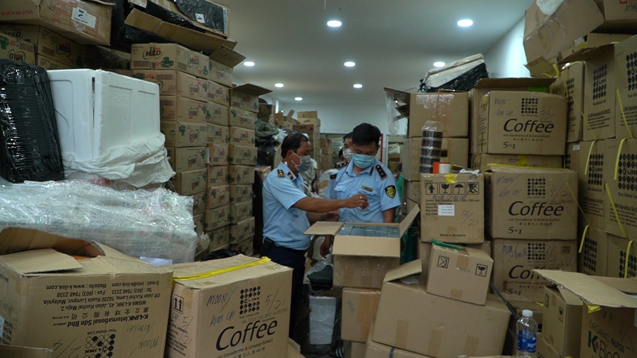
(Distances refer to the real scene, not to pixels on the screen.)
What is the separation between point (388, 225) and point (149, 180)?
125 centimetres

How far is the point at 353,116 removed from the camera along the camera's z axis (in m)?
12.0

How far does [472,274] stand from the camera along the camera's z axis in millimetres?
1861

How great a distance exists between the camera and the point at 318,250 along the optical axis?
3436 mm

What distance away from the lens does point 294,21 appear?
485cm

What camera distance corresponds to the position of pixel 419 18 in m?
4.63

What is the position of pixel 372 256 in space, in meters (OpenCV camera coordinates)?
(0.25, 0.37, 2.13)

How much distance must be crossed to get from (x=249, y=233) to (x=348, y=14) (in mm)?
2378

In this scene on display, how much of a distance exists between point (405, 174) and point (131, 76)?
5.97 ft

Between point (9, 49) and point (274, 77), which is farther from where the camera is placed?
point (274, 77)

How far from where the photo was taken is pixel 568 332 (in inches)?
58.6

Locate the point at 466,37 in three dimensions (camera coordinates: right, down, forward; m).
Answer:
(1.73, -1.65, 5.29)

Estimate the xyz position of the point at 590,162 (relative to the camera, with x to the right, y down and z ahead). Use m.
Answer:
(1.19, -0.07, 1.99)

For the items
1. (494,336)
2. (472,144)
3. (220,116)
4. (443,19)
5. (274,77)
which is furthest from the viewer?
(274,77)

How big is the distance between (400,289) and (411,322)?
5.7 inches

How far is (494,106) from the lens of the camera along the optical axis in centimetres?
221

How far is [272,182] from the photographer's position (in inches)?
101

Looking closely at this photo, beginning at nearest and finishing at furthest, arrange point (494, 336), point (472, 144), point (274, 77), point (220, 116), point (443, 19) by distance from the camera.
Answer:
point (494, 336), point (472, 144), point (220, 116), point (443, 19), point (274, 77)

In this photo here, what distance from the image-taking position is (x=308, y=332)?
253 centimetres

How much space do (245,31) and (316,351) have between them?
394cm

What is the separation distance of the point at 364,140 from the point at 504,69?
3.09m

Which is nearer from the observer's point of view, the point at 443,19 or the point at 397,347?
the point at 397,347

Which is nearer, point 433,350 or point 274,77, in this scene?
point 433,350
